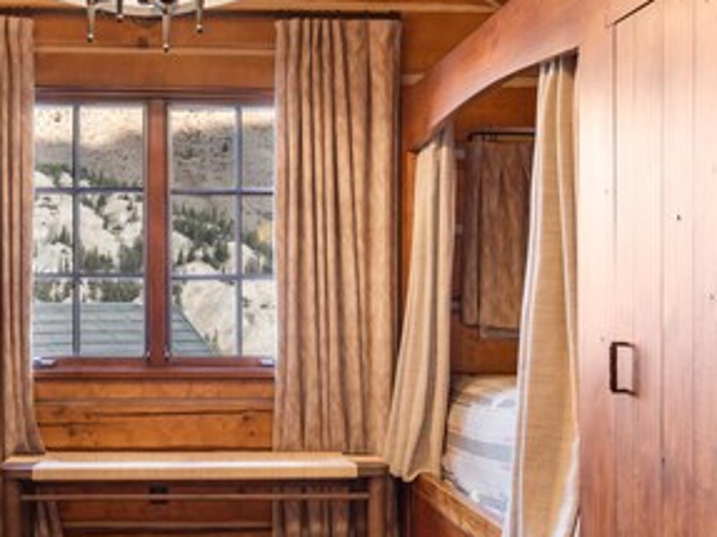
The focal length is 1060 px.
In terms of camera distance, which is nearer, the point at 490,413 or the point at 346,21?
the point at 490,413

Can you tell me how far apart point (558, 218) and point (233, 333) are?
217 centimetres

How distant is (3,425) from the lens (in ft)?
14.4

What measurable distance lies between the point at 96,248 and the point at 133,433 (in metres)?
0.86

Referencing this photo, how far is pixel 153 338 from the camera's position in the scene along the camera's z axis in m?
4.75

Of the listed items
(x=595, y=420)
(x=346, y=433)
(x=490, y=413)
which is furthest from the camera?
(x=346, y=433)

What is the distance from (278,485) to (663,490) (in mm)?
2520

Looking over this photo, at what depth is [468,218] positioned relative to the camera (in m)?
4.99

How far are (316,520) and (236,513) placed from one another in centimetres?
37

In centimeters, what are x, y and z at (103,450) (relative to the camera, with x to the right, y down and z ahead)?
(-113, 81, 458)

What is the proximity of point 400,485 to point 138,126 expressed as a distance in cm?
200

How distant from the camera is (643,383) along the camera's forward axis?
7.77 feet

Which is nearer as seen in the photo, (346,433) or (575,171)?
(575,171)

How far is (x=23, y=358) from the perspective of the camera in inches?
173

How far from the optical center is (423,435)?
175 inches

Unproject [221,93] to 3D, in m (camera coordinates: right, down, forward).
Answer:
(-0.62, -0.79, 4.79)

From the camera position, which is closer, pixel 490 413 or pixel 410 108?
pixel 490 413

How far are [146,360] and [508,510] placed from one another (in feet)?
6.89

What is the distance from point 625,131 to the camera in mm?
2494

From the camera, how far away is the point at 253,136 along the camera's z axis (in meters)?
4.91

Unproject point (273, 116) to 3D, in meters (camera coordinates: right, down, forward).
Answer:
(-0.39, -0.69, 4.87)

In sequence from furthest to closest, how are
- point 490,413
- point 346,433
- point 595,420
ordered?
point 346,433, point 490,413, point 595,420

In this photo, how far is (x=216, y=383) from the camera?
4737mm
